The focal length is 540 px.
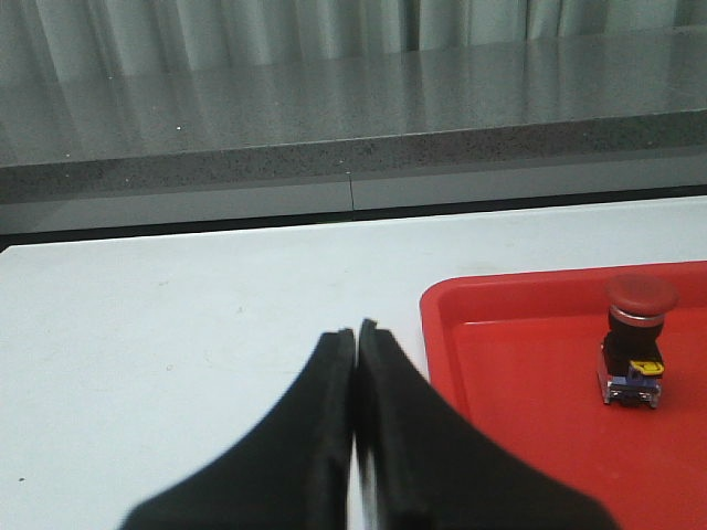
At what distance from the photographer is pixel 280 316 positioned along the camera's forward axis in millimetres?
466

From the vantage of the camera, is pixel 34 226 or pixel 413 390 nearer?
pixel 413 390

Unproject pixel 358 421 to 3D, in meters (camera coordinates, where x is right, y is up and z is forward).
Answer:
(0.001, -0.035, 0.105)

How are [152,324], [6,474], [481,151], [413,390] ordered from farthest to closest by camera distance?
[481,151] > [152,324] > [6,474] > [413,390]

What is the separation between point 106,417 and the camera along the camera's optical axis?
0.374 metres

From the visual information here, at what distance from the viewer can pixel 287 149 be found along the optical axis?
590mm

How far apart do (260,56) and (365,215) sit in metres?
0.680

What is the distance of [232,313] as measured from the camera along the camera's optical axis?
0.478m

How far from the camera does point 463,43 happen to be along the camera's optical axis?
1187mm

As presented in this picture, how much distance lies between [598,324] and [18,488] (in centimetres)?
40.2

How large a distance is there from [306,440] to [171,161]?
1.884 ft

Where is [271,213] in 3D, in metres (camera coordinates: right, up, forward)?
(-0.098, 0.032, 0.638)

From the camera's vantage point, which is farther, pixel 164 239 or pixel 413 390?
pixel 164 239

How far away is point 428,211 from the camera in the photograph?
0.630 metres

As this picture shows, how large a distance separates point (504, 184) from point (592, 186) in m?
0.097

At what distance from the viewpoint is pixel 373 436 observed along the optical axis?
87 mm

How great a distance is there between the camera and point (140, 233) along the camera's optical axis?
25.62 inches

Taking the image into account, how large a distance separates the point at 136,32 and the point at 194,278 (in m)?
0.788

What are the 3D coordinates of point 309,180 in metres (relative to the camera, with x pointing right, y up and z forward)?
(-0.050, 0.068, 0.611)

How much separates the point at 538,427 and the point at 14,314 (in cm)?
46.4

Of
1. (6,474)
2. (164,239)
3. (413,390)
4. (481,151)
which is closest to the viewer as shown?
(413,390)

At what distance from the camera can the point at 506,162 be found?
58.9 cm
